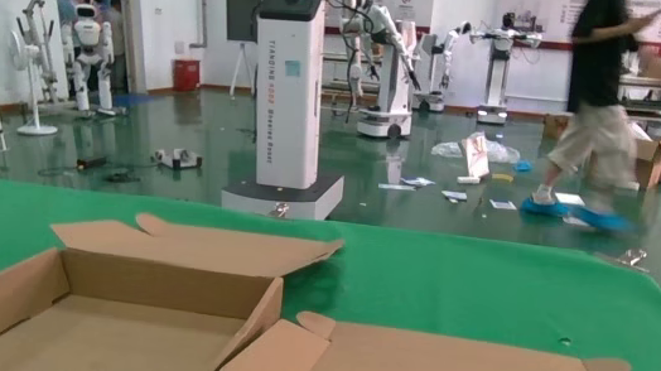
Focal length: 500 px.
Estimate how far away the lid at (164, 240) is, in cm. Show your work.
Actual span ≈ 30.8 cm
Edge pixels: (52, 226), (317, 261)
Span in pixels = √((317 − 52)² + (261 − 226)²) = 267 px
Depth = focal length × actual span / span in pixels = 500 × 30.8 / 267 = 57.7 cm
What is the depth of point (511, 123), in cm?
678.6
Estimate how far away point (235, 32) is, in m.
6.886
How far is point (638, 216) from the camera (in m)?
3.517
